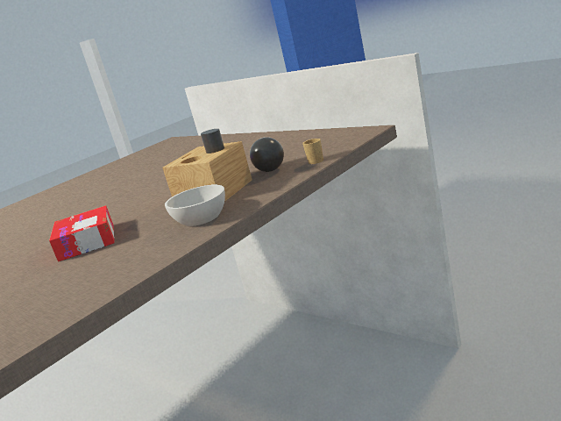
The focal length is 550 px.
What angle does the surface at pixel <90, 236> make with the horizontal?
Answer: approximately 90 degrees
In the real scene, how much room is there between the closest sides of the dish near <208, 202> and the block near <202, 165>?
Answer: approximately 0.007 m
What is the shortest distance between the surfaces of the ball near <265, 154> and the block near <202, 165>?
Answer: approximately 0.017 m
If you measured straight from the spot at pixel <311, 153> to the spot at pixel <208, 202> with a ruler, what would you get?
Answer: approximately 0.268 m
